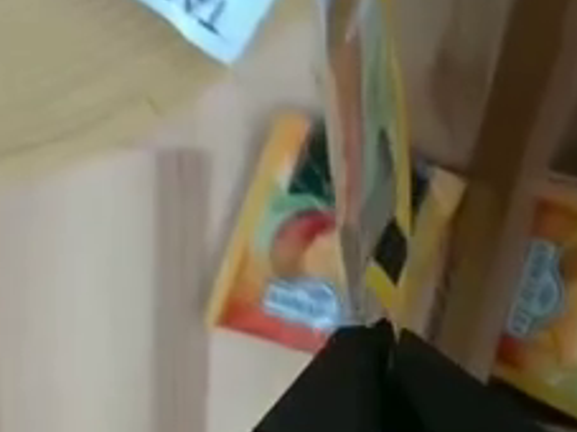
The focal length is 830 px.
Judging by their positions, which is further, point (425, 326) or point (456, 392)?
point (425, 326)

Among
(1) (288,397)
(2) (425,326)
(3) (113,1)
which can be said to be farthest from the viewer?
(2) (425,326)

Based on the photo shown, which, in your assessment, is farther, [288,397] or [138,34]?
[138,34]

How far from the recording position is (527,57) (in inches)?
9.49

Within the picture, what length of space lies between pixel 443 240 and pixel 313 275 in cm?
4.5

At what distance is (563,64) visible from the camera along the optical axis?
0.221 m

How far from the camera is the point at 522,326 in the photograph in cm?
25.3

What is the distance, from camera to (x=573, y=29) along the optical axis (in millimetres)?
220

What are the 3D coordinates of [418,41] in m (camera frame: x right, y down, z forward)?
(0.041, -0.055, 0.263)

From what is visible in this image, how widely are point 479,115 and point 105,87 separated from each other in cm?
11.9

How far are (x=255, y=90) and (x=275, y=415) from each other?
0.195 m

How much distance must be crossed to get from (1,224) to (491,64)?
0.167 m

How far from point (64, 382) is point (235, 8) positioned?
13.8cm

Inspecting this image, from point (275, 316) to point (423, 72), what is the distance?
0.307 ft

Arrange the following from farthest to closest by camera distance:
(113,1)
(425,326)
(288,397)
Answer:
(425,326)
(113,1)
(288,397)

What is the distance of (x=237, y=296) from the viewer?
0.908ft

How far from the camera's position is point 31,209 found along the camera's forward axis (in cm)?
27.1

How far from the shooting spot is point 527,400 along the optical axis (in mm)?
259

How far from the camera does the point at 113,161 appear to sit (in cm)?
26.8

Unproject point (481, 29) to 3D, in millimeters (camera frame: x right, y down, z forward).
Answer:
(61, -59, 263)

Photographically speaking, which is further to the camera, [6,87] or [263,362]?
[263,362]

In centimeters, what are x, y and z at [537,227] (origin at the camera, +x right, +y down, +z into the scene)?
(7.6, 0.4, 25.2)

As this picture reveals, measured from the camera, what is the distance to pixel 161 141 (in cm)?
26.7
